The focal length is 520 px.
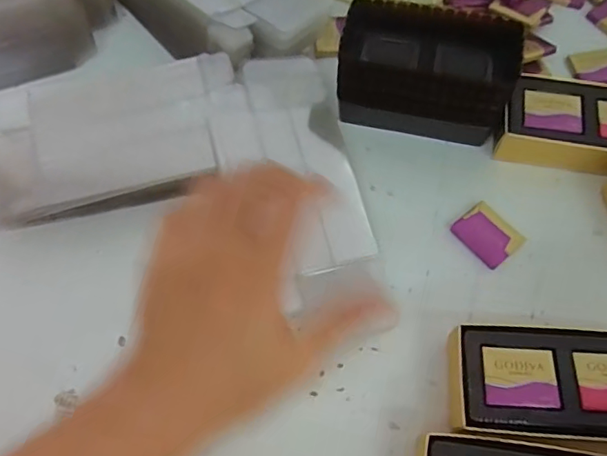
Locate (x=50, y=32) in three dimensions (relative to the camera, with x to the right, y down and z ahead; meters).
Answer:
(-0.192, -0.148, 0.401)

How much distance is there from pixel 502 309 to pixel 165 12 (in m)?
0.321

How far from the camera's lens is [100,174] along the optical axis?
345 mm

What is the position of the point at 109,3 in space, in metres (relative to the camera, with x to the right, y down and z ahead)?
(-0.161, -0.187, 0.438)

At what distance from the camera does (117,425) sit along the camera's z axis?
214mm

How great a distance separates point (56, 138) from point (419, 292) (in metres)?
0.260

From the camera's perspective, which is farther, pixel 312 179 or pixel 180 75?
pixel 180 75

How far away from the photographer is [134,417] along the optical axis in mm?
214

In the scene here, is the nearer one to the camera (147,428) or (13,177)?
(147,428)

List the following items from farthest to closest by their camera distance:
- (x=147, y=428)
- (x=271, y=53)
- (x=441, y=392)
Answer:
(x=271, y=53) > (x=441, y=392) > (x=147, y=428)

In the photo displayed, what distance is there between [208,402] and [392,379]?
13.2 cm

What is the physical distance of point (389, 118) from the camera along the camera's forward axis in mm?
387

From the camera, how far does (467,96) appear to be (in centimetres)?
33.4

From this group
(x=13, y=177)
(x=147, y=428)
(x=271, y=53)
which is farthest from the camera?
(x=271, y=53)

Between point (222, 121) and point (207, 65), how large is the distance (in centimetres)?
4.7

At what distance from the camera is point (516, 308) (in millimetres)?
326

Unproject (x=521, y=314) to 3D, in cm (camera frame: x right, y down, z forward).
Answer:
(13.8, 5.5, 32.3)

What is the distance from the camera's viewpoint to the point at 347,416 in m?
0.299

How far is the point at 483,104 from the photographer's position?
13.24 inches

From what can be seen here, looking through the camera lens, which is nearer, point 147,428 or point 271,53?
point 147,428

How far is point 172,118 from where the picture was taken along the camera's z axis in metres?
0.358

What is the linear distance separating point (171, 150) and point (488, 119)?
0.214 meters

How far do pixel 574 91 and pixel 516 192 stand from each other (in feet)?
0.274
